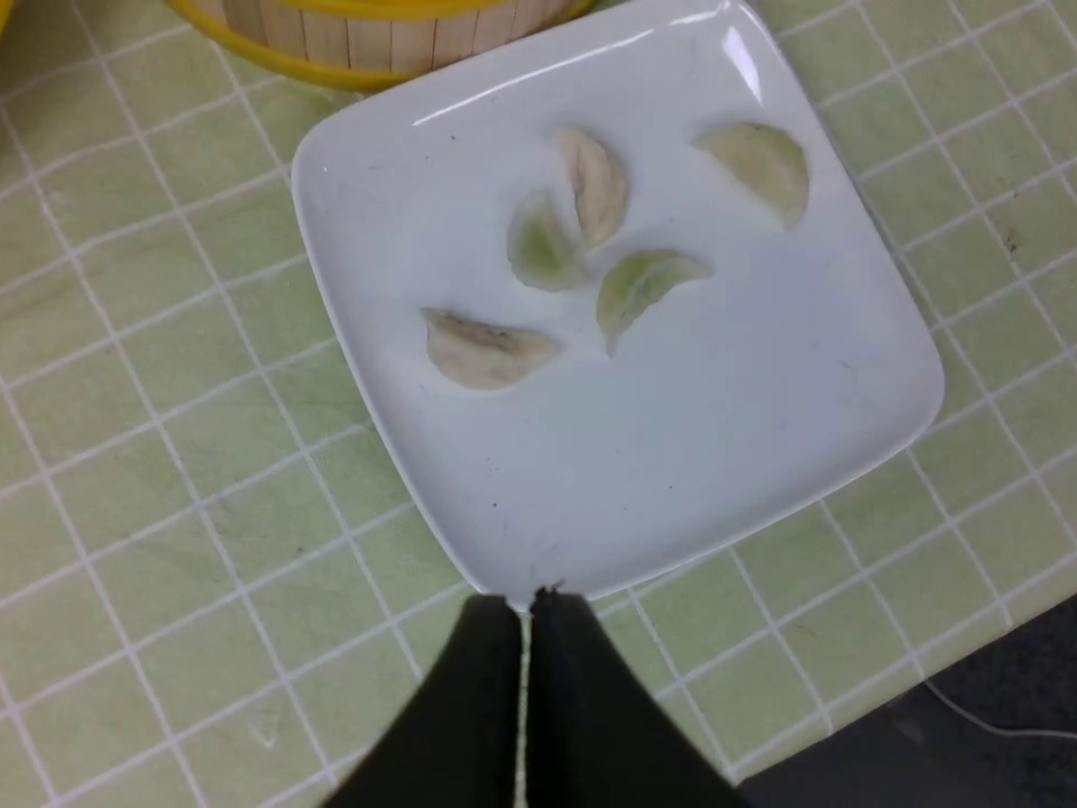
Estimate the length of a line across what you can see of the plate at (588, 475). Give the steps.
Physical size ≈ 23.7 cm
Edge pixels: (506, 46), (724, 544)
Apparent size = √((724 - 506)² + (544 - 46)²) = 544 px
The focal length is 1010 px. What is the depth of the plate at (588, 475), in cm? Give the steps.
Depth = focal length × physical size / apparent size = 1010 × 23.7 / 544 = 44.0 cm
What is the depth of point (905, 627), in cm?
44.0
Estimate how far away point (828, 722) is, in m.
0.43
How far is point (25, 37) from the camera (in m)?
0.44
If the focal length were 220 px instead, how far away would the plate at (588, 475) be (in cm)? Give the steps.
Depth = focal length × physical size / apparent size = 220 × 23.7 / 544 = 9.6 cm
